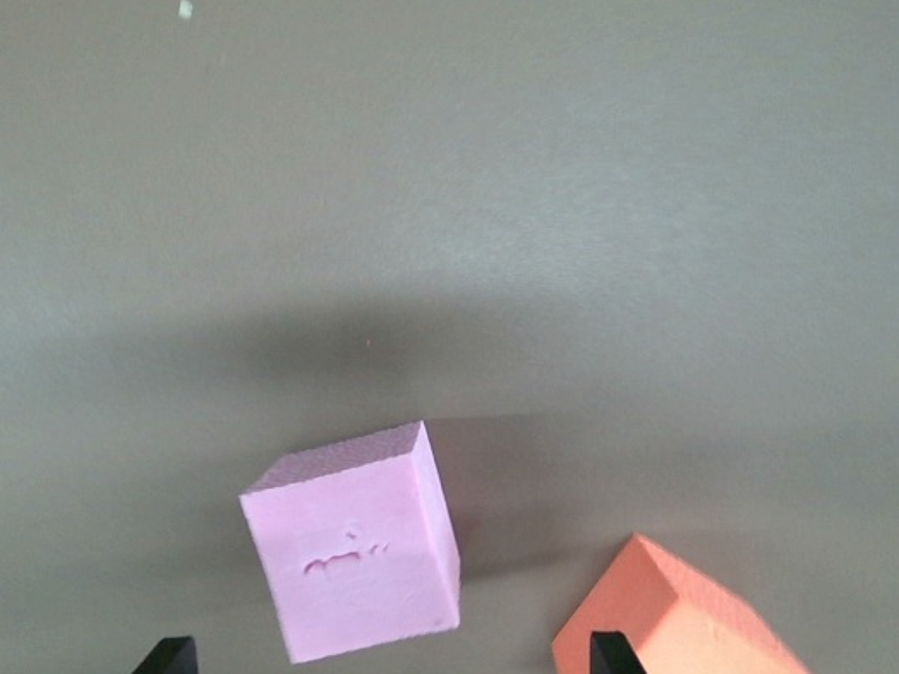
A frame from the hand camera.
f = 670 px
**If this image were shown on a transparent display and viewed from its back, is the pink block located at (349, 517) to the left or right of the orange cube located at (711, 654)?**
right

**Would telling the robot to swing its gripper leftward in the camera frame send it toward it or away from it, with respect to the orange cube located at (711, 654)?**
away from it

